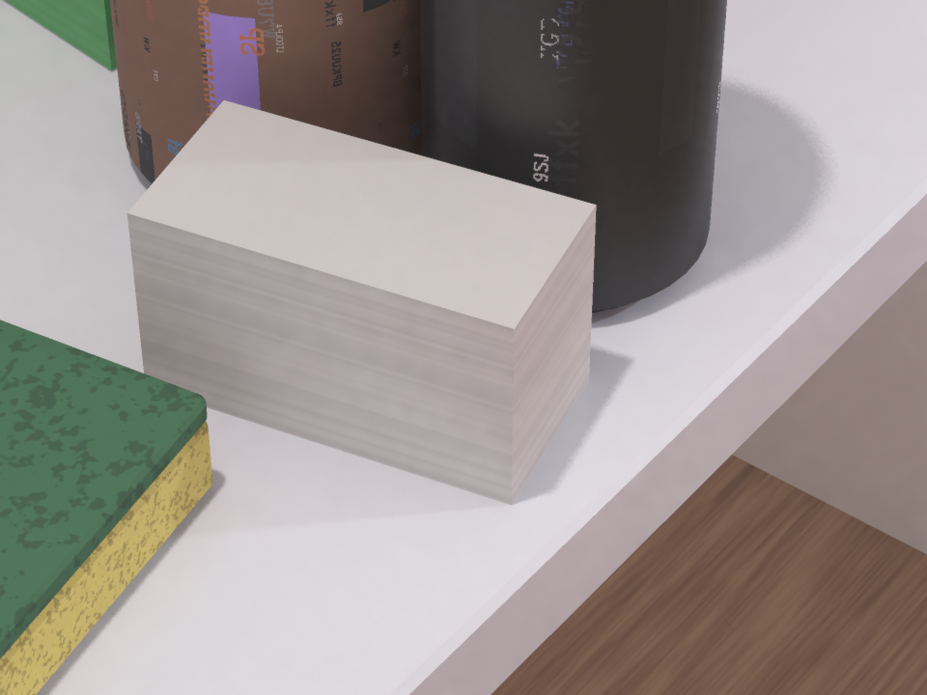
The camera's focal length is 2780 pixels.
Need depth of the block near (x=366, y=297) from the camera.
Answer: Roughly 0.582 m
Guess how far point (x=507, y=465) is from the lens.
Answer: Roughly 0.596 m
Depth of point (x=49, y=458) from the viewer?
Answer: Roughly 0.576 m
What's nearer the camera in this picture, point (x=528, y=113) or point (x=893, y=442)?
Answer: Point (x=528, y=113)
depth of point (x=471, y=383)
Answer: Roughly 0.585 m
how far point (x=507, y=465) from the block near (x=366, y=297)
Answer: Roughly 0.049 m
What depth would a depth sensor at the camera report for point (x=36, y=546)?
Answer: Roughly 0.558 m
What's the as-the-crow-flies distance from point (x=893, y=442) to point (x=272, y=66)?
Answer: Roughly 1.111 m
